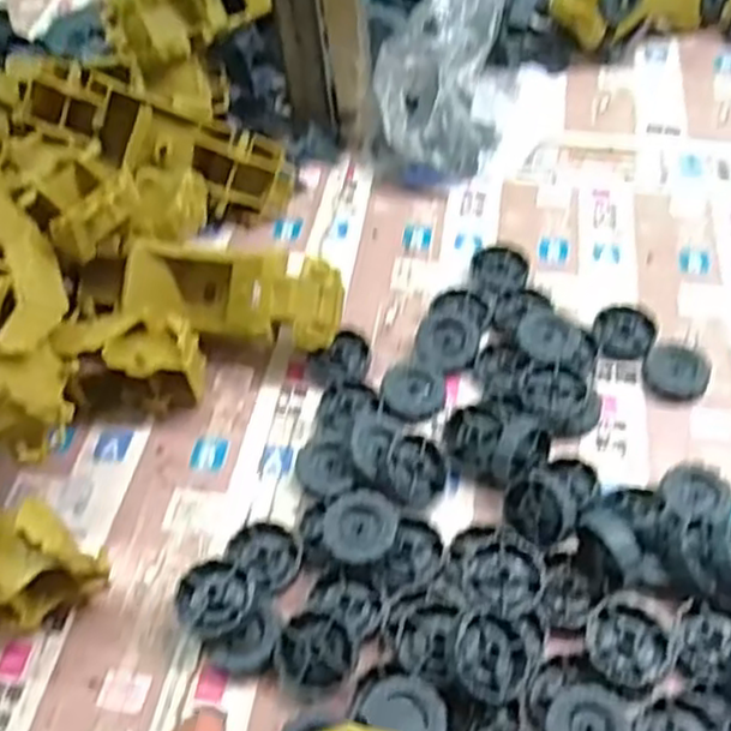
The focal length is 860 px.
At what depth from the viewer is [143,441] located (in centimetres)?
51.6

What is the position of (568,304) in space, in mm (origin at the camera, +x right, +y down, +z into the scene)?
(133, -40, 560)

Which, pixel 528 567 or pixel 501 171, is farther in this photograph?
pixel 501 171

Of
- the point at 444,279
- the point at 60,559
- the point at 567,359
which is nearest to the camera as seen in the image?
the point at 60,559

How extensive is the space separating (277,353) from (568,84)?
359mm

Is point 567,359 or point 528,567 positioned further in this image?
point 567,359

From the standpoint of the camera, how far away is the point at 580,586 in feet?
1.41

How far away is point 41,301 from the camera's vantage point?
0.48 metres

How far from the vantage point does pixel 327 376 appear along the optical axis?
52.2 cm

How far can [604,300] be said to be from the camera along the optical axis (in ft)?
1.84

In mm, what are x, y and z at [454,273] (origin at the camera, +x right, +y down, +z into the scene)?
(60, -63, 581)

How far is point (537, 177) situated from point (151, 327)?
309 mm

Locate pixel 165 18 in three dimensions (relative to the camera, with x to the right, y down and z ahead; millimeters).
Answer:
(-136, -236, 590)

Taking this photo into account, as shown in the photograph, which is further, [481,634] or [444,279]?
[444,279]

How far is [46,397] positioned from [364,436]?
16.7 cm

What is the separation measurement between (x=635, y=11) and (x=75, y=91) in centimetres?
43.8

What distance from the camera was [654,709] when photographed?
38.3cm

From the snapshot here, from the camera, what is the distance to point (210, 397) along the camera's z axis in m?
0.53

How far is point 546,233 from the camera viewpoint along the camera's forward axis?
0.60 metres

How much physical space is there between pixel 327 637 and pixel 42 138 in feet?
1.16

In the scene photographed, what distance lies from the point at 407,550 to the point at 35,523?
183mm

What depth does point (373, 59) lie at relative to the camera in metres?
0.63

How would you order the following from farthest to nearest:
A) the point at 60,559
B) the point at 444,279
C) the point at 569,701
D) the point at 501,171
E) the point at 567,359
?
the point at 501,171 > the point at 444,279 > the point at 567,359 > the point at 60,559 > the point at 569,701
